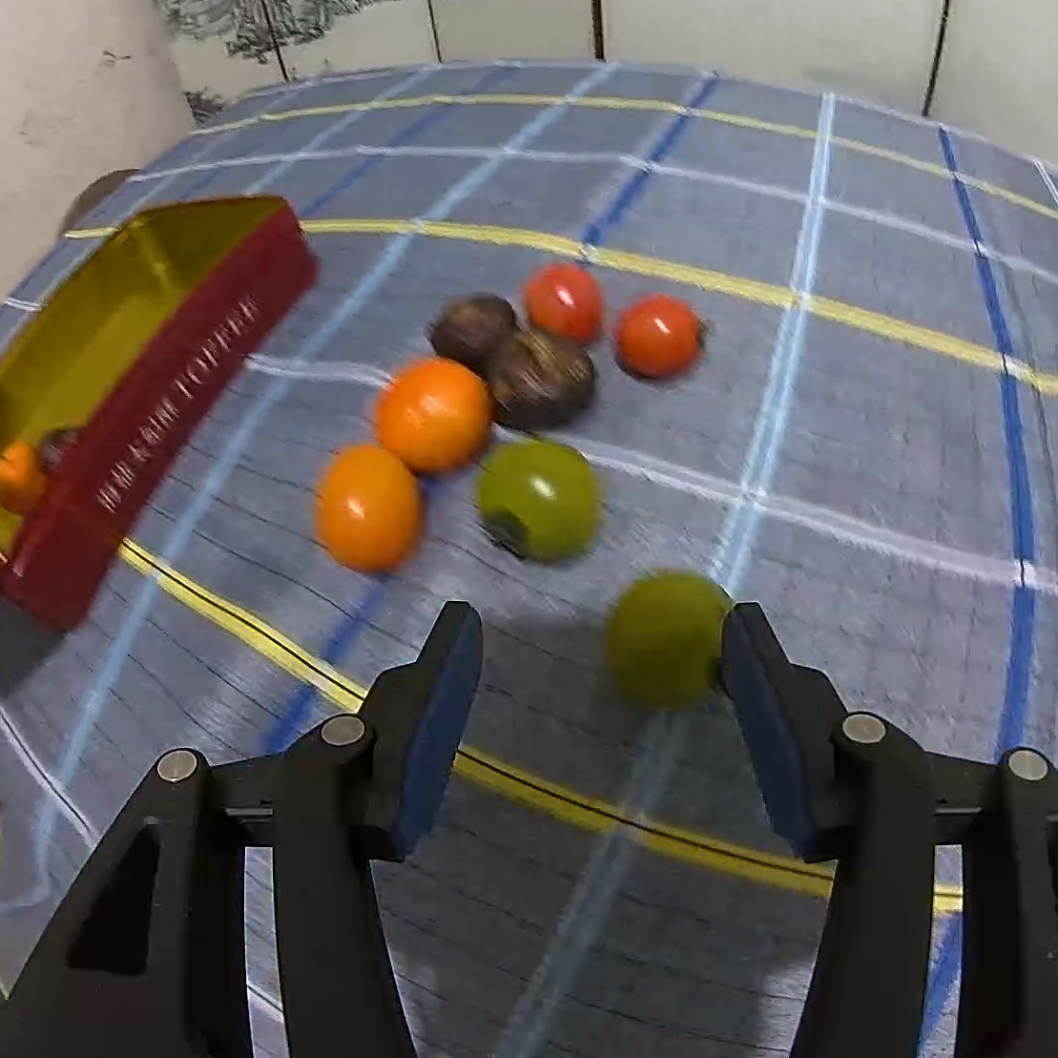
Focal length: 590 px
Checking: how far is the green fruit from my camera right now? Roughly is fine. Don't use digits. Sixteen centimetres.
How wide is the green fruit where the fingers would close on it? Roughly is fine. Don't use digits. Four centimetres.
